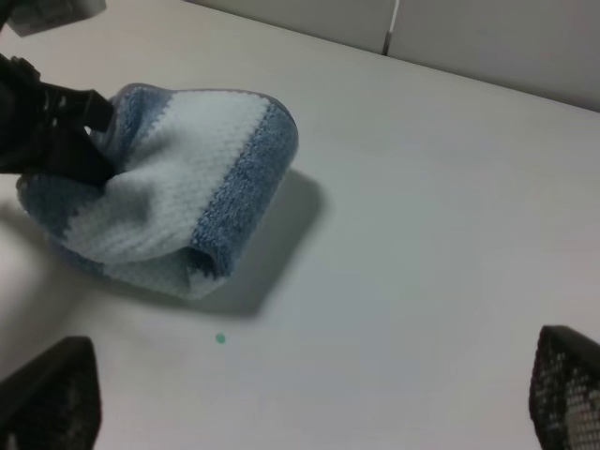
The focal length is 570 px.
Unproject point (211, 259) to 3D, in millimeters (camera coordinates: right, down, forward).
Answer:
(-63, 23, 401)

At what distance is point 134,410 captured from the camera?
0.366 meters

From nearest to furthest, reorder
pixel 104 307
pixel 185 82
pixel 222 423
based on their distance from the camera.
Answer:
pixel 222 423
pixel 104 307
pixel 185 82

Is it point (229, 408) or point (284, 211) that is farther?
point (284, 211)

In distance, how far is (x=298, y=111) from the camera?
1.869ft

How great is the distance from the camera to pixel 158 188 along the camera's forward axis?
1.275ft

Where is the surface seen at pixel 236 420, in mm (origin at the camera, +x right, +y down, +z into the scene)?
(-41, 124, 368)

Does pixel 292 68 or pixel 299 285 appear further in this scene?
pixel 292 68

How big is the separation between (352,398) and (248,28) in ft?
1.457

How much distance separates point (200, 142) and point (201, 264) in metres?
0.090

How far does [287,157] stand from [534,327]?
22.9cm

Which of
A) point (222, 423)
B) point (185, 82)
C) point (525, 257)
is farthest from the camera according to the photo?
point (185, 82)

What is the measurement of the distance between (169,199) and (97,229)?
0.178ft

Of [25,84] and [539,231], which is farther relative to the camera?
[539,231]

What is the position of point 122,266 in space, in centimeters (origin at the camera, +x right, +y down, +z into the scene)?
(-13.0, 2.9, 41.7)

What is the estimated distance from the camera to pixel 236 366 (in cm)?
39.2

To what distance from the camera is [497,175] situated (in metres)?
0.540

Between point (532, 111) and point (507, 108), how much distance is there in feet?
0.086

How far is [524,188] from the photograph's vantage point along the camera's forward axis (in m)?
0.531

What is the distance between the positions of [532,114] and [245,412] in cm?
43.3

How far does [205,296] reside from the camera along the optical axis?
423 mm

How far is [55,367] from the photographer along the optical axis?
0.305 feet

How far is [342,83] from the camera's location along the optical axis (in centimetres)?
60.6
